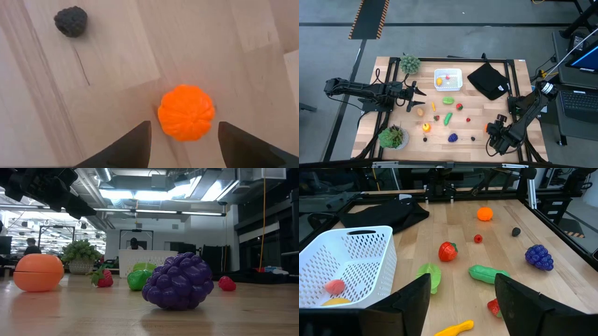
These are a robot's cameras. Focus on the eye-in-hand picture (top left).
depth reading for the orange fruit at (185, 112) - 15.1 centimetres
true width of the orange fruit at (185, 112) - 4.9 centimetres
